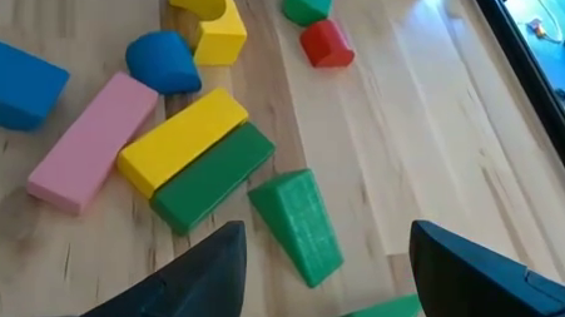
- Forward distance along the tool axis, fingertips to the yellow arch?
- 7.6 inches
- What distance is the pink bar from the robot's fingertips?
- 5.3 inches
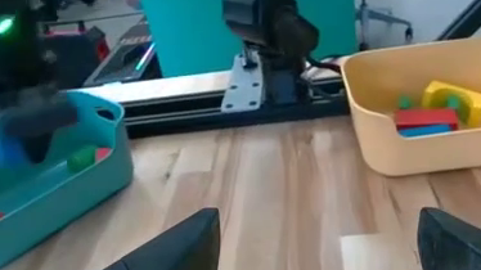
- Forward distance along the tool axis, fingertips to the yellow bin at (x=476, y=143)?
- 10.2 inches
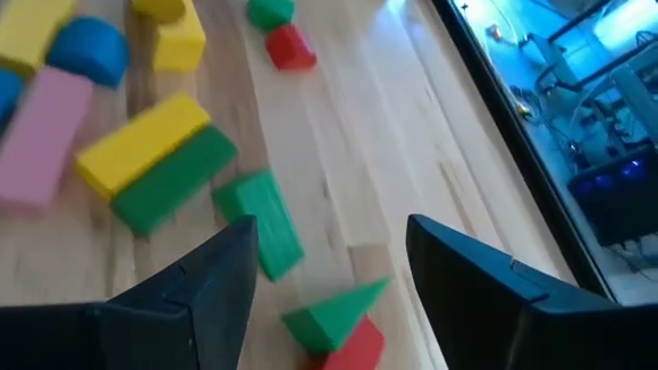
- Forward distance along the tool axis, fingertips to the pink bar?
- 2.8 inches
